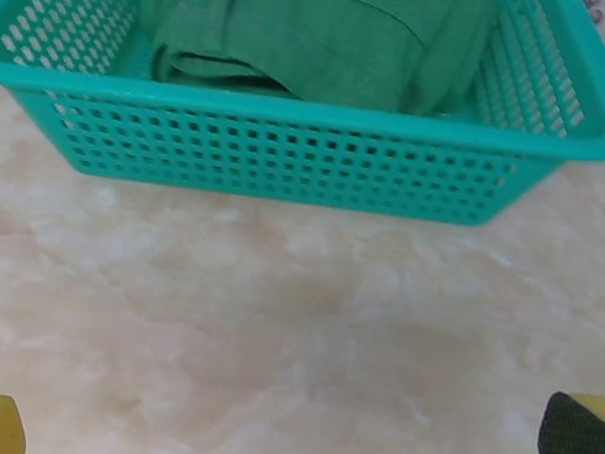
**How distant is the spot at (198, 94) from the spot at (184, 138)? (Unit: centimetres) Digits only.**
4.8

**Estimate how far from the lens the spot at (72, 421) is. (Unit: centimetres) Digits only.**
25.3

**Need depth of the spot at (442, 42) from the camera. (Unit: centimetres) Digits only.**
36.8

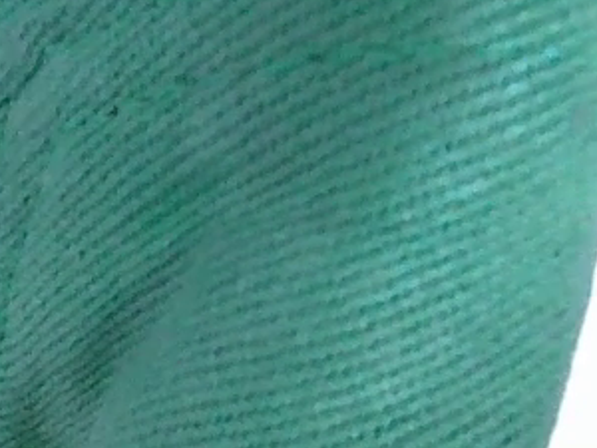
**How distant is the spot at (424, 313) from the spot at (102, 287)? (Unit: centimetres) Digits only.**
2.9

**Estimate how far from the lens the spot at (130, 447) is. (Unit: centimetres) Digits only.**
6.2

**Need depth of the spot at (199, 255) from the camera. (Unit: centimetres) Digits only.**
6.4

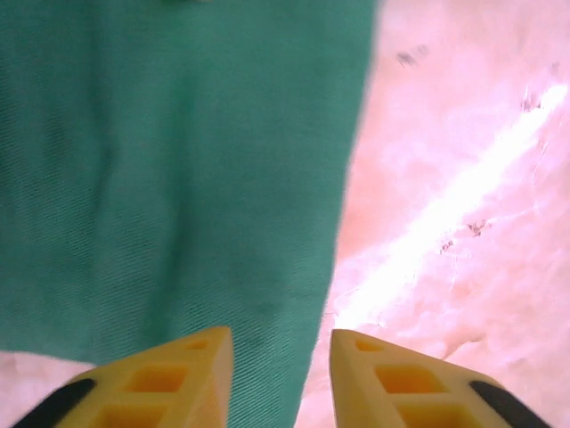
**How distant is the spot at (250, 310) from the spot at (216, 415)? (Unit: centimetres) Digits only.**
7.4

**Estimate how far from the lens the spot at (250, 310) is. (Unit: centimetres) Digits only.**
15.0

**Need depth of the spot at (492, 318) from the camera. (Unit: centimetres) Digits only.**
17.1

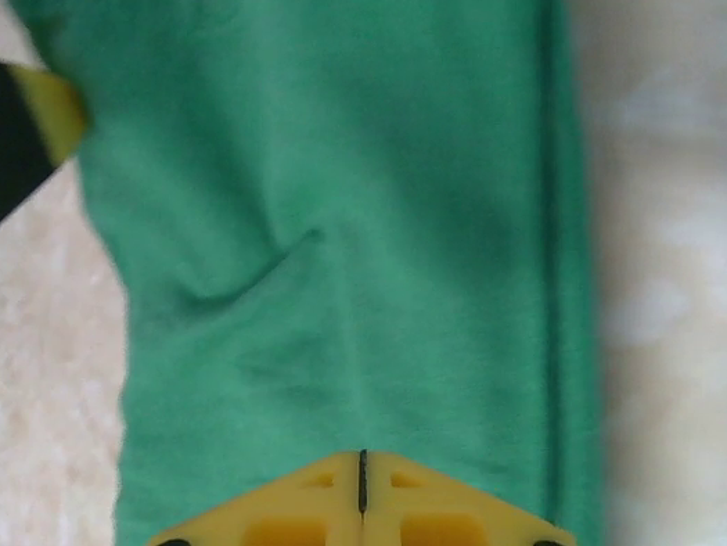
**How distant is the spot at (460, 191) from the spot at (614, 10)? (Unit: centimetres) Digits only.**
7.2

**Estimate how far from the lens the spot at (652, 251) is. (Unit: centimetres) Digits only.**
14.8

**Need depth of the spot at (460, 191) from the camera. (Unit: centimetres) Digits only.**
14.1

